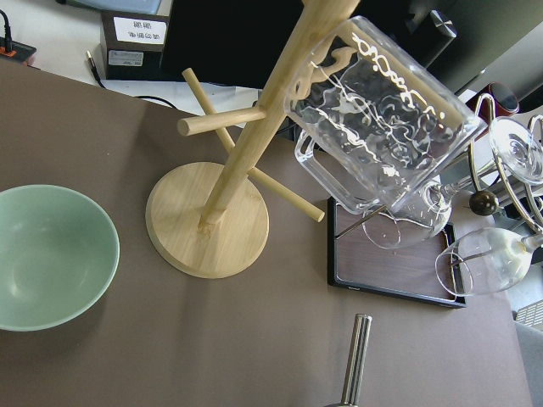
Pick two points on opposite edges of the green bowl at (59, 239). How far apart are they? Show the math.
True span ≈ 12.8 cm
Edge pixels: (59, 186), (59, 324)
Span in the image = 324 - 186 = 138 px
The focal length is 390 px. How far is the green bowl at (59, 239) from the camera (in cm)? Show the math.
Distance from the camera = focal length × true span / span in the image = 390 × 12.8 / 138 = 36.2 cm
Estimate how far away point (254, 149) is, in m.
0.330
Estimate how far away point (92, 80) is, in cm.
62.4
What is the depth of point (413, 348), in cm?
50.8
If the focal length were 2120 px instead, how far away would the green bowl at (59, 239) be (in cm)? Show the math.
Distance from the camera = focal length × true span / span in the image = 2120 × 12.8 / 138 = 196.6 cm
